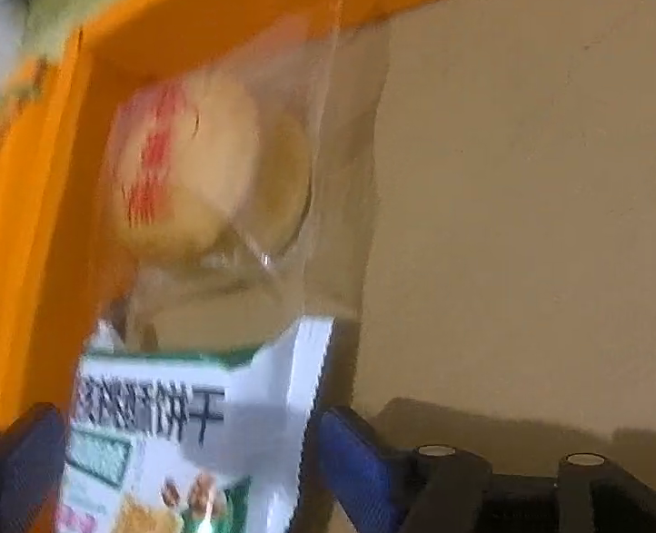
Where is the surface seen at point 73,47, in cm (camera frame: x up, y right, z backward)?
(9.5, -10.7, -26.7)

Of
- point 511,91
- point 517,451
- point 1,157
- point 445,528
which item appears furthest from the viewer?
point 1,157

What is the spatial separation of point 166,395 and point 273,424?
3.7cm

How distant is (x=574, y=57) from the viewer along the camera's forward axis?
0.555ft

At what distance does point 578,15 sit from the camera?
0.170 metres

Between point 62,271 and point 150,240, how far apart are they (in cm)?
6.6

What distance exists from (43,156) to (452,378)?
18.7 centimetres

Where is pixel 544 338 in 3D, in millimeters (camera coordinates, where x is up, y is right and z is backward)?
(-17, 53, -159)

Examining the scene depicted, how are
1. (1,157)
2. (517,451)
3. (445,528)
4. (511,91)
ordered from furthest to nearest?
(1,157) → (511,91) → (517,451) → (445,528)

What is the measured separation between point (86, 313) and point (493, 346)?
16.2 centimetres

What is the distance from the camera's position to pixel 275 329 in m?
0.216

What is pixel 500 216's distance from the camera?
17.5 cm

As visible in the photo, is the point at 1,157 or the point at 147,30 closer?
the point at 147,30

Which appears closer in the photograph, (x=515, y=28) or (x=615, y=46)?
(x=615, y=46)

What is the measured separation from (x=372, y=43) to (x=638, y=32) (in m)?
0.093

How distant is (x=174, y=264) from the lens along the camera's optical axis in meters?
0.208

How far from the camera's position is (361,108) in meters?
0.217

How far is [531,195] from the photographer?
0.170 m

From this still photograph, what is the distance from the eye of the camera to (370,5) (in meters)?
0.213

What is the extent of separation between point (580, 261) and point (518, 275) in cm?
1.7

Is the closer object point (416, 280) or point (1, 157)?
point (416, 280)

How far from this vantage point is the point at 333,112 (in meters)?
0.224

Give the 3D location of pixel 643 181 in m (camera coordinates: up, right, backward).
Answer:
(0.019, 0.076, -0.150)
